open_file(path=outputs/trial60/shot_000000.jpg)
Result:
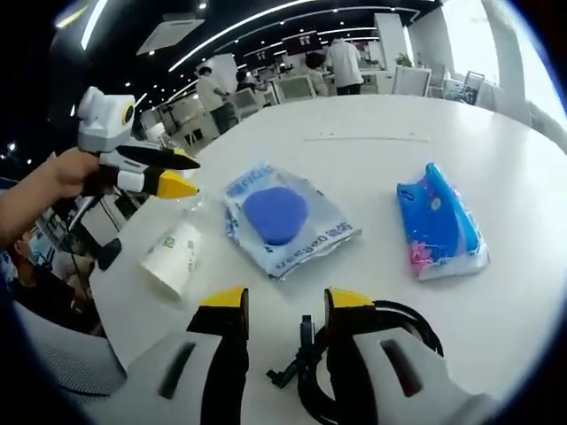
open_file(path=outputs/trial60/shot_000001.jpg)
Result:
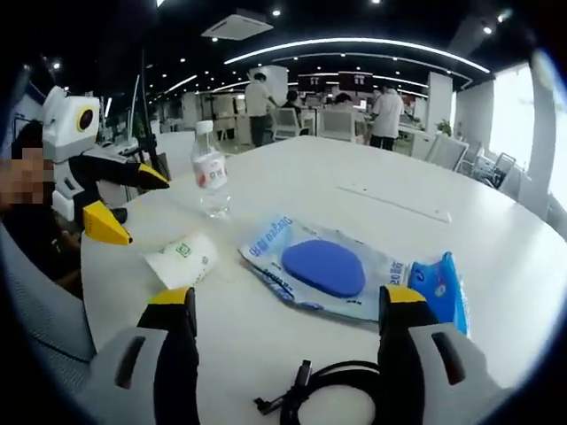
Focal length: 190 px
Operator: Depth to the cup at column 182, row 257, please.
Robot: 17.7 cm.
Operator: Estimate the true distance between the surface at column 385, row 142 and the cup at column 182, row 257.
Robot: 279.1 cm.
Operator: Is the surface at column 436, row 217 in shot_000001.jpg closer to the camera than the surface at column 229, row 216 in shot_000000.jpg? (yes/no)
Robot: No.
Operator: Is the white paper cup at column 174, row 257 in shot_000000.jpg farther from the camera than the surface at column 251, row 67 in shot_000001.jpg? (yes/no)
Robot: No.
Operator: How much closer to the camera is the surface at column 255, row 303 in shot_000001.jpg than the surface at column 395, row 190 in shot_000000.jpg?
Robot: 3.6 cm.
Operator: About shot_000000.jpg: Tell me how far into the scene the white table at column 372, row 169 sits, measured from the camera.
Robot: 27.7 cm.
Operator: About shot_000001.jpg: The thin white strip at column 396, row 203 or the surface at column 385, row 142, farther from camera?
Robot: The surface at column 385, row 142.
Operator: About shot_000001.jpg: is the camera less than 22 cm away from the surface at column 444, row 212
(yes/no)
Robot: No.
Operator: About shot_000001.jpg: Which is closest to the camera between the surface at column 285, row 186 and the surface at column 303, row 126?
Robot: The surface at column 285, row 186.
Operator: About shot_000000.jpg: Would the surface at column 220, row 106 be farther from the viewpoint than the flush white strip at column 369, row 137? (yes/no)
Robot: Yes.
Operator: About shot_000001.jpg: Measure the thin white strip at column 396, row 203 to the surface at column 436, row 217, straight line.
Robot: 10.7 cm.
